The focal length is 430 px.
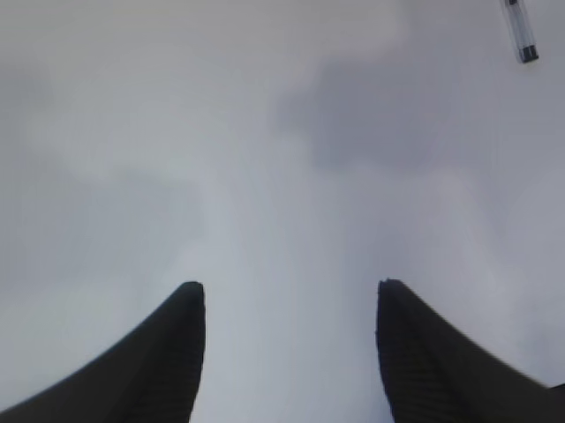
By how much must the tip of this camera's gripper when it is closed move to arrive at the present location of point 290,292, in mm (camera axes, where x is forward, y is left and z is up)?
(148, -2, -27)

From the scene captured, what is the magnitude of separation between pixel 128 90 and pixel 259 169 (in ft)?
0.312

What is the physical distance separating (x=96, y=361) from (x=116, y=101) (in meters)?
0.221

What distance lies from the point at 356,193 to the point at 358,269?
1.85 inches

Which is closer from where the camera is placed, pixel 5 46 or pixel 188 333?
pixel 188 333

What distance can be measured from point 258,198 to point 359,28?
4.84 inches

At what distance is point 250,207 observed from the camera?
269mm

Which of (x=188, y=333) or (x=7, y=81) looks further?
(x=7, y=81)

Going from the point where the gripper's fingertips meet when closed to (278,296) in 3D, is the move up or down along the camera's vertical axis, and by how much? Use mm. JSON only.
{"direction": "down", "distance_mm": 30}

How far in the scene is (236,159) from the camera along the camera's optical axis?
270 millimetres

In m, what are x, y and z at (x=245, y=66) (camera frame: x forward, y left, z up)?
(0.270, 0.023, 0.081)

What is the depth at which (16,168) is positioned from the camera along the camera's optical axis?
27.0 centimetres

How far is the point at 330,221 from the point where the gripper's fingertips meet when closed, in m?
0.152

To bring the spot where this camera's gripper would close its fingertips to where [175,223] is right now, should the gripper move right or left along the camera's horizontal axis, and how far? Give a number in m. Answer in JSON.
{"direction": "left", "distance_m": 0.069}

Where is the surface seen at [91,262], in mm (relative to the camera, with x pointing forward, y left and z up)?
(269, 118, -40)

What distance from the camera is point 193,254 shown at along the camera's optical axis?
26.9 centimetres

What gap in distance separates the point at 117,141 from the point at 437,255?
8.25 inches

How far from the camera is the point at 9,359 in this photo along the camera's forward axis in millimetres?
269

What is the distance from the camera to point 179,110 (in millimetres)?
270

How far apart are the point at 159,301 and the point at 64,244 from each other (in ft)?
0.224

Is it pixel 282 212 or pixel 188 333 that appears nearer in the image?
pixel 188 333

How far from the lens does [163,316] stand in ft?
0.314

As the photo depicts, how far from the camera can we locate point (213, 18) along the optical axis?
0.271 meters

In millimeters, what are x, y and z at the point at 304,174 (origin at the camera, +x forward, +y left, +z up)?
(269, -13, 14)

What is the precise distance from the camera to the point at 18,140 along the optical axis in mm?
270
